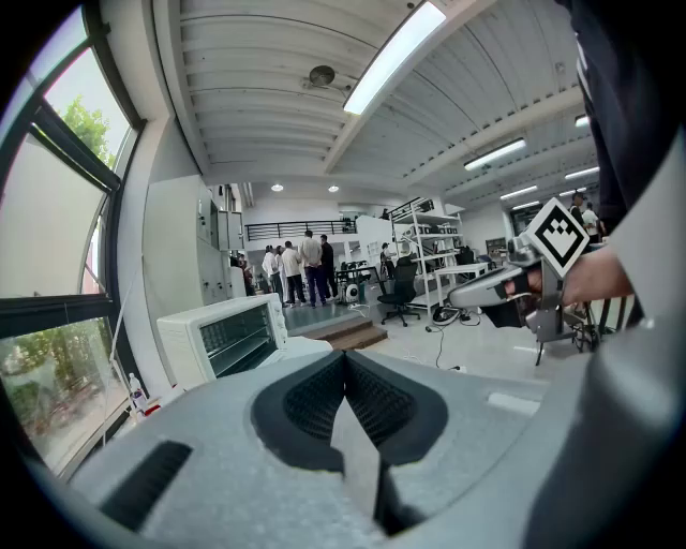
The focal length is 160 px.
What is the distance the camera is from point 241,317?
651mm

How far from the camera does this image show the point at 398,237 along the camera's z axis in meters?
3.244

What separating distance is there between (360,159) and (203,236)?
2.668 m

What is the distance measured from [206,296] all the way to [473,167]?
4.289 meters

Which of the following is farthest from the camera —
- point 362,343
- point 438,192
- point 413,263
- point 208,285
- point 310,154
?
point 438,192

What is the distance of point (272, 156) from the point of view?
2.084m

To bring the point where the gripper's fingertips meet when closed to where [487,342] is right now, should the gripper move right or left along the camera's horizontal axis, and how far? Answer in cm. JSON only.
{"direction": "right", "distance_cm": 163.9}

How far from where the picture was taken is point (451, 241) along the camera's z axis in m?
3.606

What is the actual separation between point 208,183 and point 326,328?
9.433 feet

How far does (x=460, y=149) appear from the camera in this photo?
2094 mm

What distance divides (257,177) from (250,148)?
45.8 cm

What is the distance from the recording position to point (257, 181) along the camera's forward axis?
2.244m

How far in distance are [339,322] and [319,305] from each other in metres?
1.345

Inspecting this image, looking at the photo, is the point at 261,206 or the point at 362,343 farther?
the point at 261,206

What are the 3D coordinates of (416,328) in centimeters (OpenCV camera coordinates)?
(110.4, 87.5, 224.5)

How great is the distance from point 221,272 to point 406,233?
2.978 m

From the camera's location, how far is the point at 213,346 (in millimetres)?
540

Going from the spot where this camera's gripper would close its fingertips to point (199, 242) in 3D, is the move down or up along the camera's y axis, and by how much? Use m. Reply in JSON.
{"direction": "up", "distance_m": 0.238}

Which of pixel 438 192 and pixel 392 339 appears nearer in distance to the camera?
pixel 392 339

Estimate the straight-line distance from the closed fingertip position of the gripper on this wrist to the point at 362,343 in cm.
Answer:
209.2

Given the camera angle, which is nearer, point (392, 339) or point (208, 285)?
point (208, 285)

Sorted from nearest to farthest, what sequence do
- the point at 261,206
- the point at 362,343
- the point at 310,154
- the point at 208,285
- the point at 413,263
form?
the point at 208,285
the point at 362,343
the point at 310,154
the point at 413,263
the point at 261,206

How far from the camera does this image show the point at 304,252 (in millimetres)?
3641

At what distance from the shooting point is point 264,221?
199.14 inches

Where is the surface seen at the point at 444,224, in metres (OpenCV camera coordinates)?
(2.485, -1.139, 3.530)

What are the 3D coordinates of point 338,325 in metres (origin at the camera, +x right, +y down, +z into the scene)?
(-0.079, 0.850, 2.437)

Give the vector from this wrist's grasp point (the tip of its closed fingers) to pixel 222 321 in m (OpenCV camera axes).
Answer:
(-0.562, 0.178, 0.515)
